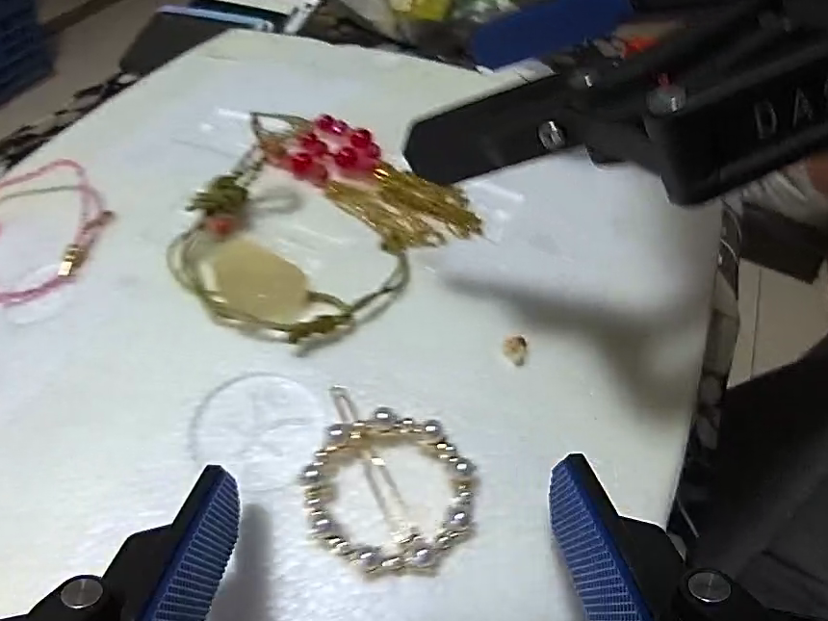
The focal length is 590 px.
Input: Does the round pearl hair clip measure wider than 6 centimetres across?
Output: no
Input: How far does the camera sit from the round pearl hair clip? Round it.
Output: 12 centimetres
